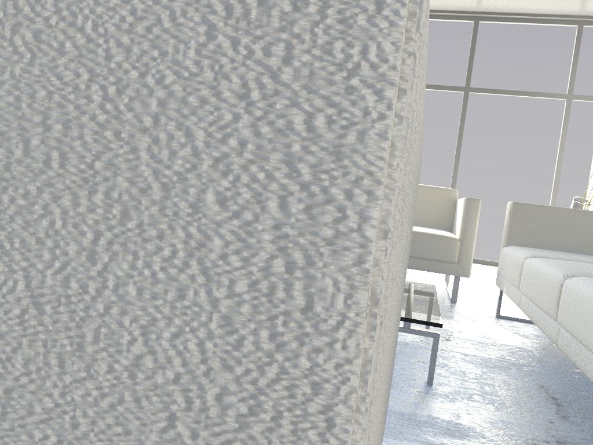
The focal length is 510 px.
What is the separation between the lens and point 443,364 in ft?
5.56

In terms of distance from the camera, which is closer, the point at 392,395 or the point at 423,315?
the point at 392,395

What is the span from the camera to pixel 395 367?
5.26 feet

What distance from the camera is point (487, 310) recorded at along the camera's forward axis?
277 cm

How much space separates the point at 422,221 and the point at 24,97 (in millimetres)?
3403

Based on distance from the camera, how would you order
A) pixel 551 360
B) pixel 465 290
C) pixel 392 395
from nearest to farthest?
1. pixel 392 395
2. pixel 551 360
3. pixel 465 290

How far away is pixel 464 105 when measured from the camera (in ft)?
17.1

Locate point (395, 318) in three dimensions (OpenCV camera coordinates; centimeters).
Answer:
(8, 7, 39)

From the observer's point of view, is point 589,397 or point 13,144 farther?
point 589,397

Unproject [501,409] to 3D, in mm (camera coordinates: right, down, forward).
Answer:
(544, 497, 1366)

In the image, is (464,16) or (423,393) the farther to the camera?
(464,16)

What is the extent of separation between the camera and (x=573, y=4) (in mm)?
4679

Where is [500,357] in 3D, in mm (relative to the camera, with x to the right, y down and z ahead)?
(739, 491, 1864)

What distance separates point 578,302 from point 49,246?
1.38 meters

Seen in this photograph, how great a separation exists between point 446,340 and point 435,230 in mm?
1076

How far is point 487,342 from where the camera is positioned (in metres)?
2.07

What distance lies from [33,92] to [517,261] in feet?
7.19

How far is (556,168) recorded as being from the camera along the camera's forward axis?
16.5 ft

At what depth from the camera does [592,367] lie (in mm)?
1183

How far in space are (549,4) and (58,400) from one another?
556 cm

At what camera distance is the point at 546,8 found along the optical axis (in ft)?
15.9

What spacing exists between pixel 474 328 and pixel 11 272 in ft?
7.67

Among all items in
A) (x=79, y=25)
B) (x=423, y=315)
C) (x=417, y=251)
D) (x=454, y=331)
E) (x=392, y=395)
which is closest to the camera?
(x=79, y=25)
